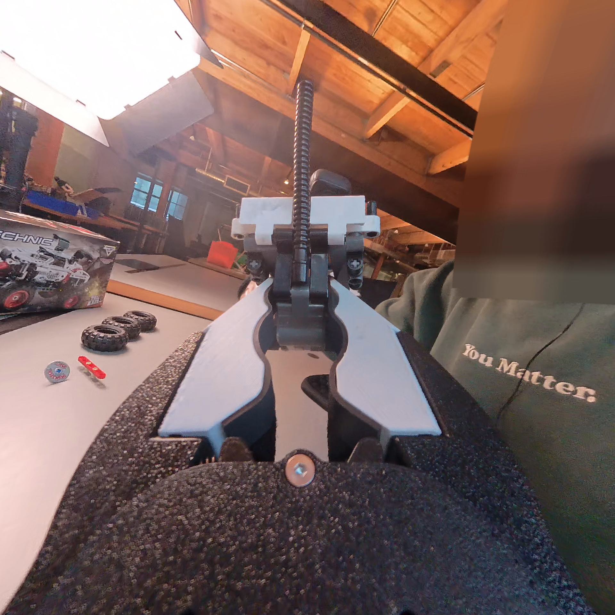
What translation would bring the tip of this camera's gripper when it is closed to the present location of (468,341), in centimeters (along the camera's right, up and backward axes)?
(20.4, -5.8, -17.4)

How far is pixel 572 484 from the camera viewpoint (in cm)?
21.1

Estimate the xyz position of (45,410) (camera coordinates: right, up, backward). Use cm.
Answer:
(-24.9, -9.8, -24.5)

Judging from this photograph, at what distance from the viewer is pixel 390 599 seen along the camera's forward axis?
38 millimetres

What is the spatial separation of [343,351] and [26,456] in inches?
10.69

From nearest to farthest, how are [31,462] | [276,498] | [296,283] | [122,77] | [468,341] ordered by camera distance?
1. [276,498]
2. [296,283]
3. [31,462]
4. [468,341]
5. [122,77]

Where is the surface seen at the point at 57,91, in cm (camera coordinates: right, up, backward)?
(-46.6, 40.3, -48.1)

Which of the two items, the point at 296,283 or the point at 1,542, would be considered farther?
the point at 1,542

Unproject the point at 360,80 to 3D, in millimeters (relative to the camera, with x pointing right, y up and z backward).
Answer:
(643, 2750, -3131)

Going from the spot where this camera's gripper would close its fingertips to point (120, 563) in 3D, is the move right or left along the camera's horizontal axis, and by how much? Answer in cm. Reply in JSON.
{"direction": "left", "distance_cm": 2.9}

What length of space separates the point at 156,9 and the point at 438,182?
4651 millimetres

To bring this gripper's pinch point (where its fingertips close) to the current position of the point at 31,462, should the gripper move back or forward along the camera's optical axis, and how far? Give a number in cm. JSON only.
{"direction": "forward", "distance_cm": 4.2}

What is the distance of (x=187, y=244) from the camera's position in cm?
450.2

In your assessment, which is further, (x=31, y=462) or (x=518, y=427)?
(x=518, y=427)

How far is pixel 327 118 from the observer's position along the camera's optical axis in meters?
3.635

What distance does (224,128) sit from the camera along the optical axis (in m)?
3.862

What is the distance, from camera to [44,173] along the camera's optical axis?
298.9 cm

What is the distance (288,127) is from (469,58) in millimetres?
2201

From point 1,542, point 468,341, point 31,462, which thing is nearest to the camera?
point 1,542

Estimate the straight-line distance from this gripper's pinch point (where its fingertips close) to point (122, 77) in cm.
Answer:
63.1

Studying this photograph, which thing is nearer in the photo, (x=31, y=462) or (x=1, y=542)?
(x=1, y=542)

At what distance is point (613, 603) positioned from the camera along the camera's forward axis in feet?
0.604

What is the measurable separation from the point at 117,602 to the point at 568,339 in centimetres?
34.0

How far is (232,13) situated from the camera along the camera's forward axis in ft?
9.055

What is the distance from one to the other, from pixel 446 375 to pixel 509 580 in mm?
46

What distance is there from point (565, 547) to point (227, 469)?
1.039ft

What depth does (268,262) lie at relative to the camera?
0.408 ft
